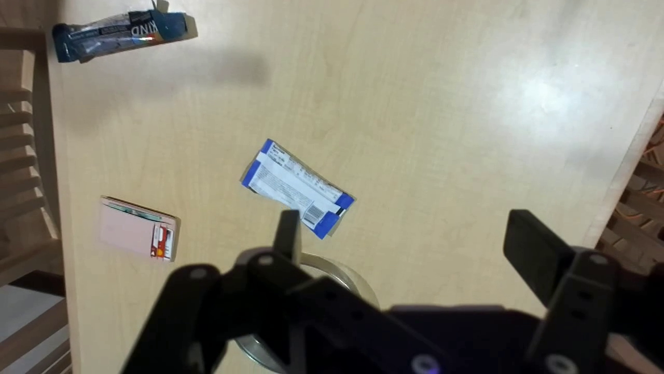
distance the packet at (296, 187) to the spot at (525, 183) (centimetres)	29.1
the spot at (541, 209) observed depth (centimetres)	49.1
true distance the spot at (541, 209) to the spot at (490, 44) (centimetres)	21.9
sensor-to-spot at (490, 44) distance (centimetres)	43.1
